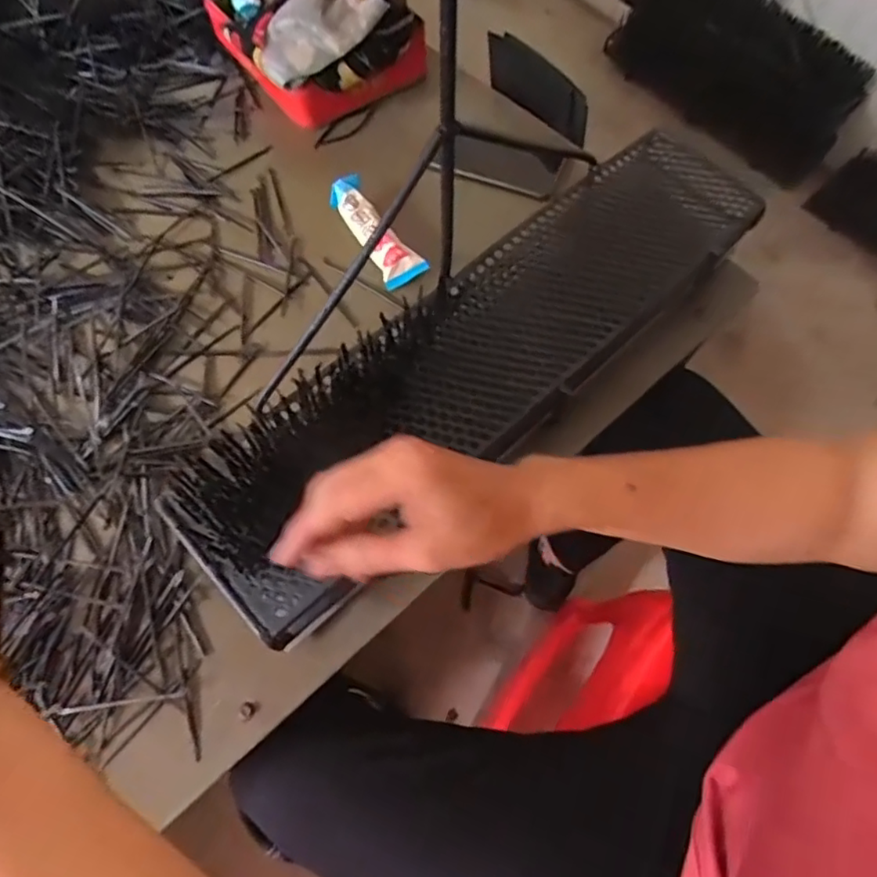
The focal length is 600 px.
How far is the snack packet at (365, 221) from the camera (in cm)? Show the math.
Edge pixels: (340, 177), (410, 282)
Real size ≈ 13.4 cm
Apparent size = √((410 − 340)² + (282 − 177)²) = 126 px
Depth = focal length × real size / apparent size = 600 × 13.4 / 126 = 63.8 cm
